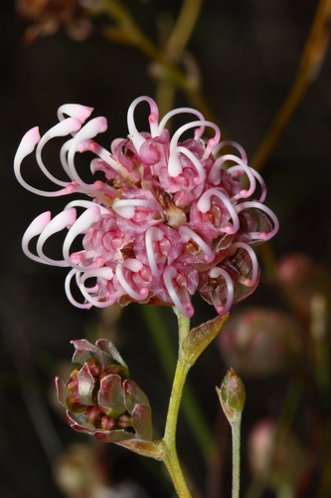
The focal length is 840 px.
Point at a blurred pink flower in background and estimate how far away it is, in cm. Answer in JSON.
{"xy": [260, 342], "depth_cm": 14.2}
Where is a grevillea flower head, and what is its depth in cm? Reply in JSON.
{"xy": [152, 212], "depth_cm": 9.3}
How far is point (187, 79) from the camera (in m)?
0.15
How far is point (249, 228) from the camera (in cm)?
9.6
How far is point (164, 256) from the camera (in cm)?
9.3
